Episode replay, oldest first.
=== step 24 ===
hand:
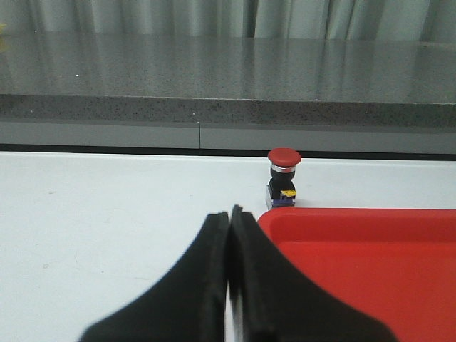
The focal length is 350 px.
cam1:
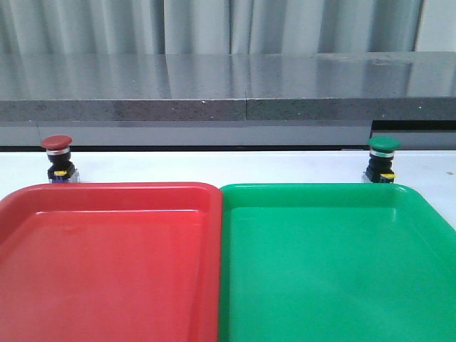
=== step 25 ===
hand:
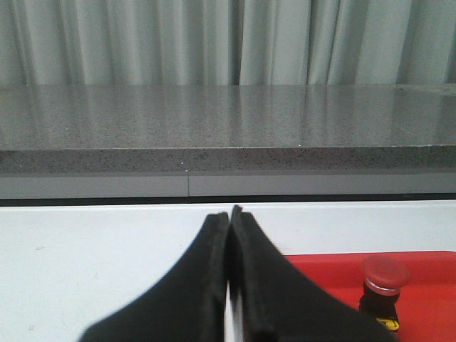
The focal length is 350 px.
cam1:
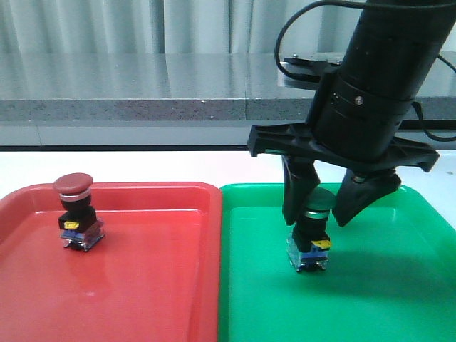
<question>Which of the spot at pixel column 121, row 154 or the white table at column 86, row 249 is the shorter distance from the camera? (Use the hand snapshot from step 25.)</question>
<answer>the white table at column 86, row 249</answer>
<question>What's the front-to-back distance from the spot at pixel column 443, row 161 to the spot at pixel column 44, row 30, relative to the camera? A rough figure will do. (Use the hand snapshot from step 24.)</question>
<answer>528 millimetres</answer>
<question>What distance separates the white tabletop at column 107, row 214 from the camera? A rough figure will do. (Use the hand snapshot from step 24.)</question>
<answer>427 millimetres</answer>
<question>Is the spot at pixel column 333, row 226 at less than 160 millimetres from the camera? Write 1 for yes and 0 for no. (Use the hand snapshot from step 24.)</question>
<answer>0</answer>
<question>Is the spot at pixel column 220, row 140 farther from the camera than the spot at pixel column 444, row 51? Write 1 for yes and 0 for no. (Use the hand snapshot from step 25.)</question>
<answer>0</answer>
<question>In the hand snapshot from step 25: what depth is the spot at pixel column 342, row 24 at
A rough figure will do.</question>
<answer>1077 millimetres</answer>
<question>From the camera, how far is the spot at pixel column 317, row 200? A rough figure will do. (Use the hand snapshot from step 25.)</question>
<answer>590 millimetres</answer>
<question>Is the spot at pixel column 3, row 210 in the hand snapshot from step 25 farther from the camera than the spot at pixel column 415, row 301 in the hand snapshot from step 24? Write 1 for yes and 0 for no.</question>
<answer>1</answer>
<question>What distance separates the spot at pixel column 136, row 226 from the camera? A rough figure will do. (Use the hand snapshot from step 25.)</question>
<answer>508 millimetres</answer>
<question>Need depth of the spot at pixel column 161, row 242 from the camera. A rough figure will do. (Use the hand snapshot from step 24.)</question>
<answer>383 millimetres</answer>
